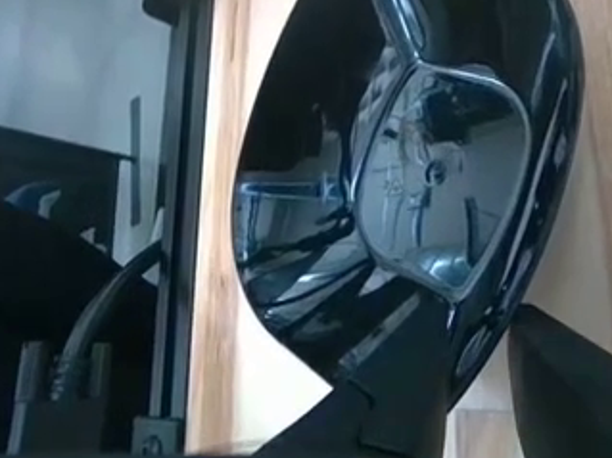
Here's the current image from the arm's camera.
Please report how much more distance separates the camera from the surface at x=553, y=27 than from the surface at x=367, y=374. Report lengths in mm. 23mm.
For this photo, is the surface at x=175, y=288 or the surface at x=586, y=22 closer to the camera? The surface at x=586, y=22.
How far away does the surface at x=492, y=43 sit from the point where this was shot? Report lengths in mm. 110mm.
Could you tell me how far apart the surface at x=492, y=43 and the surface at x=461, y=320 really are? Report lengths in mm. 51mm.
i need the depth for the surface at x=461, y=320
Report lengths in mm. 99mm.
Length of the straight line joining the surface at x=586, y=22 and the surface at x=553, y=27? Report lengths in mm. 24mm.
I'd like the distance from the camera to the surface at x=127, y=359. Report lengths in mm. 205mm.
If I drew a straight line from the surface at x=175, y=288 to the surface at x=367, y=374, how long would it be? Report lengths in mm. 147mm.
